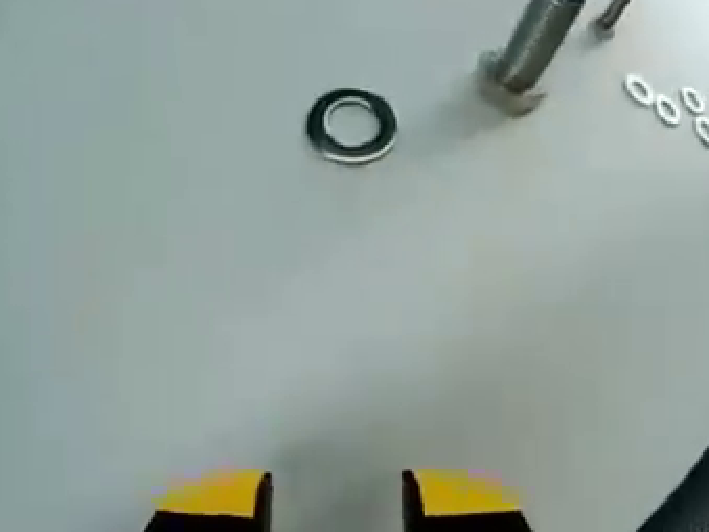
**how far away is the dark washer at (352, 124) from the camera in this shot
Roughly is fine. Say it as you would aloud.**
One hundred seventy-five millimetres

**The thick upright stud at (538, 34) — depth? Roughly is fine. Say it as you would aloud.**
One hundred thirty-nine millimetres

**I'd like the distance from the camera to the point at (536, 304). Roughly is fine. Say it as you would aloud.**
One hundred sixty-one millimetres

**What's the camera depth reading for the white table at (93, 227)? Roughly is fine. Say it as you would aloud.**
One hundred fifty-eight millimetres

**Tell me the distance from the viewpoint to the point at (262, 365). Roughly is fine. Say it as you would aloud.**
One hundred fifty millimetres

